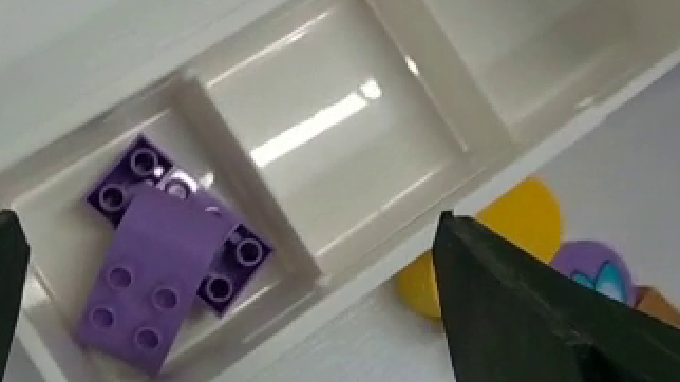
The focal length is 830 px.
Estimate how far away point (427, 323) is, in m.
0.324
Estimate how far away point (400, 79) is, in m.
0.333
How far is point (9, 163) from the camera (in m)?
0.241
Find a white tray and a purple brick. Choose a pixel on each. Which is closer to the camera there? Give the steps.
White tray: pixel (417, 72), depth ≈ 33.4 cm
Purple brick: pixel (163, 247), depth ≈ 26.2 cm
Comparison: 26.2 < 33.4
Closer: purple brick
